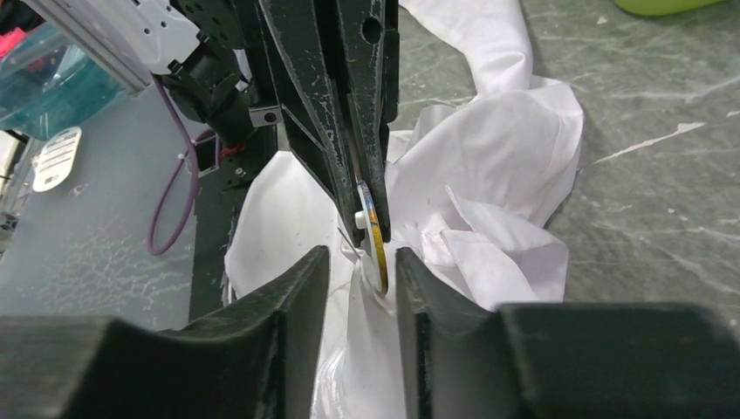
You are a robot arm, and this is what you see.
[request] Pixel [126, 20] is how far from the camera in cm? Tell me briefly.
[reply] The depth is 37.3 centimeters.
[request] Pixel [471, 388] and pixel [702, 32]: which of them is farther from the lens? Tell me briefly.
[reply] It would be pixel [702, 32].
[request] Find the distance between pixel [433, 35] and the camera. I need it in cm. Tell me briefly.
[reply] I'd estimate 53.3 centimeters.
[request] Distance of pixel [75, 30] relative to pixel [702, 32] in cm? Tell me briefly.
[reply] Around 88.8 centimeters.
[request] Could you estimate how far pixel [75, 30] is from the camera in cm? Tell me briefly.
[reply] About 63.0 centimeters from the camera.
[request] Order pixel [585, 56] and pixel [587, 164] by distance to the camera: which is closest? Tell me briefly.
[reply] Going with pixel [587, 164].
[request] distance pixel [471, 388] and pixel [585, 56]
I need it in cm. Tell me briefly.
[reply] roughly 48.5 centimeters
